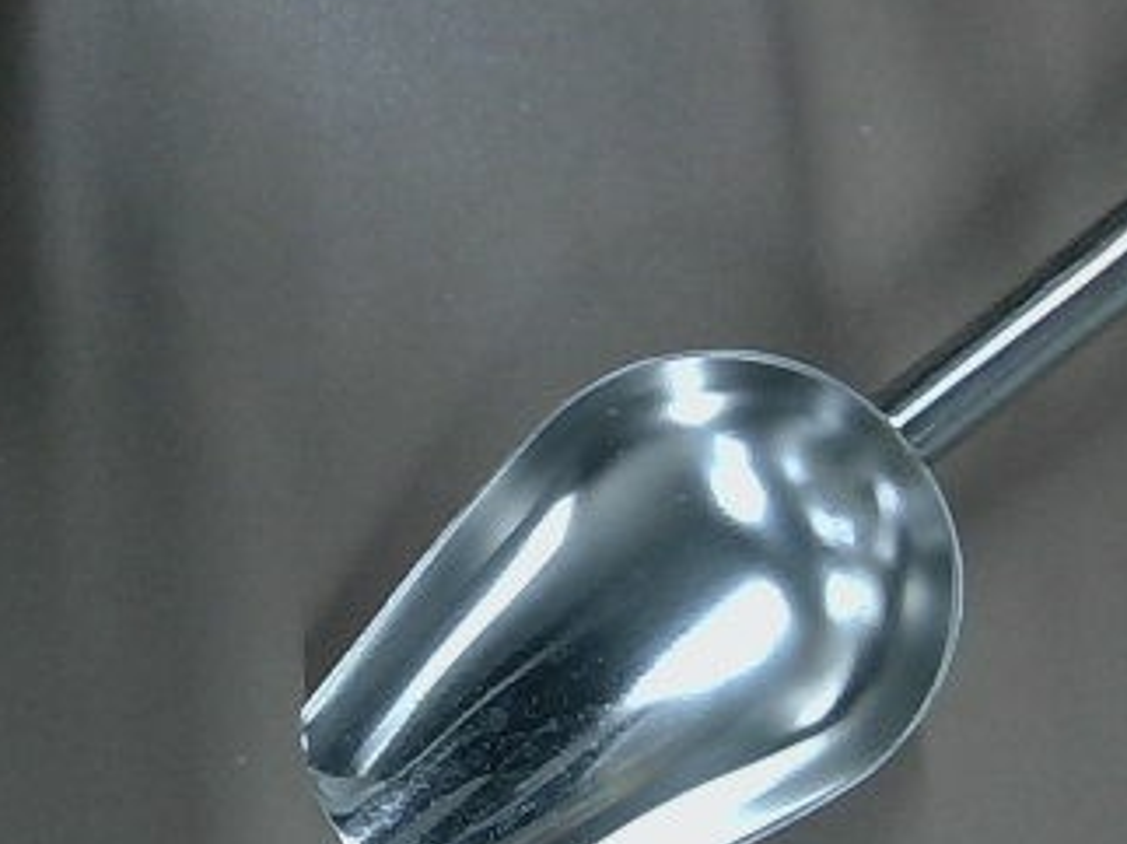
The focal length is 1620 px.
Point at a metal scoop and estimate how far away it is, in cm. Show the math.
Location: (680, 628)
Opposite edges: (752, 352), (927, 703)
Size in pixels = sqrt((927 - 752)**2 + (703 - 352)**2) = 392 px
Physical size ~ 7.8 cm
Distance from the camera = focal length * physical size / size in pixels = 1620 * 7.8 / 392 = 32.2 cm
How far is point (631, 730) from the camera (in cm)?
34.2
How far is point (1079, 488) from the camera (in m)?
0.363
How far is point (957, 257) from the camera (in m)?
0.367
